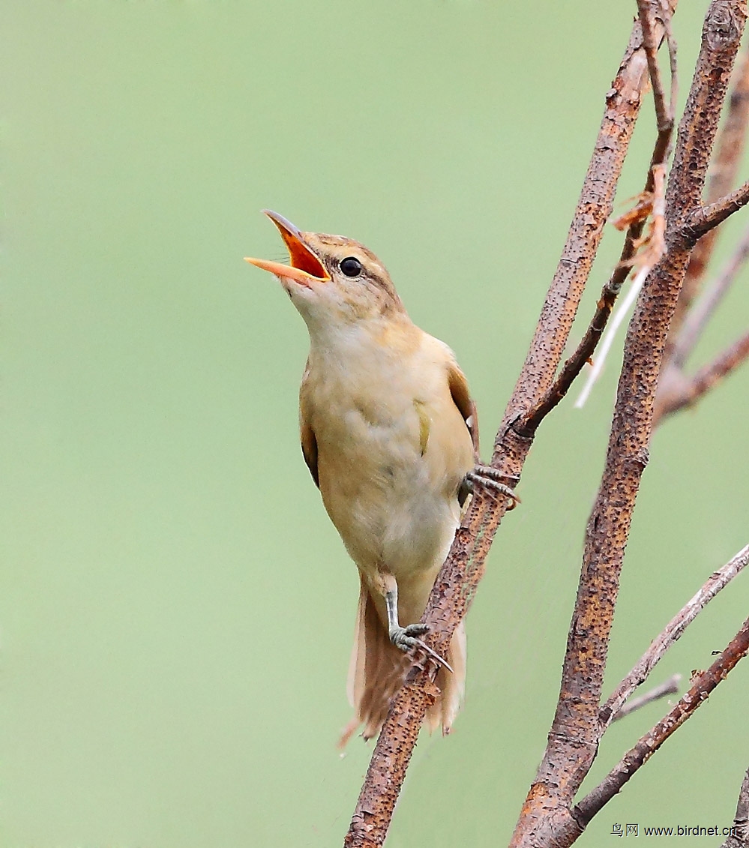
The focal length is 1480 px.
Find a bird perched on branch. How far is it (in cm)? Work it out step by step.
Location: (382, 456)
Opposite edges: (340, 235), (429, 723)
Size in pixels = √((429 − 340)² + (723 − 235)²) = 496 px
Actual size ≈ 15.5 cm
Distance = focal length × actual size ÷ size in pixels = 1480 × 15.5 ÷ 496 = 46.2 cm
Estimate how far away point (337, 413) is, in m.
0.462
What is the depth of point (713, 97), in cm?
33.3
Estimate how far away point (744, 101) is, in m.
0.394
